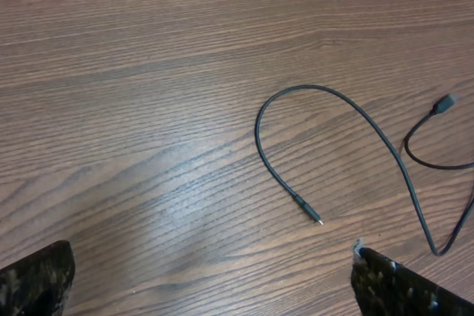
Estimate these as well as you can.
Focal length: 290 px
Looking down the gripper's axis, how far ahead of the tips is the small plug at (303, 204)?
186mm
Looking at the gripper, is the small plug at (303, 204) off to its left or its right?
Right
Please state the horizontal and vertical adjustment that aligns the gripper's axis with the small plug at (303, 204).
93mm right, 109mm down
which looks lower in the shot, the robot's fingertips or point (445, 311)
Point (445, 311)
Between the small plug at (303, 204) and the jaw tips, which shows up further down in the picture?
The jaw tips
